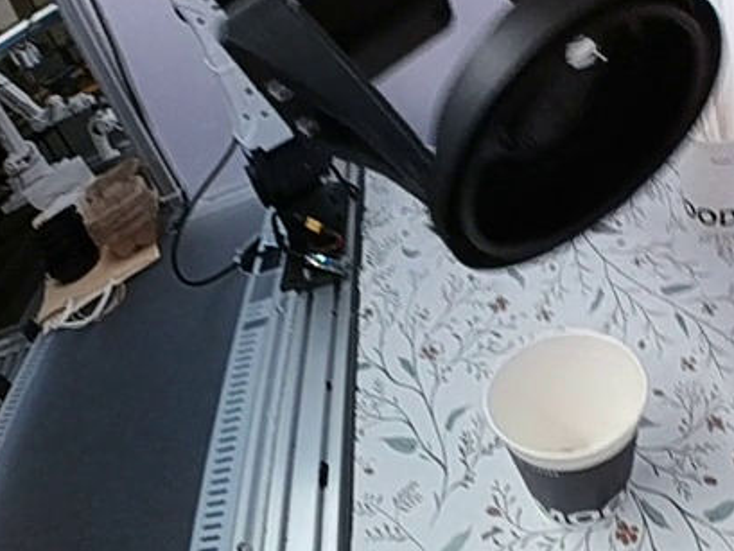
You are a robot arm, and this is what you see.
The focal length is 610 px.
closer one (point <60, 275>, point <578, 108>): Point <578, 108>
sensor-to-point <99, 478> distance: 21.2 inches
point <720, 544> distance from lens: 11.9 inches
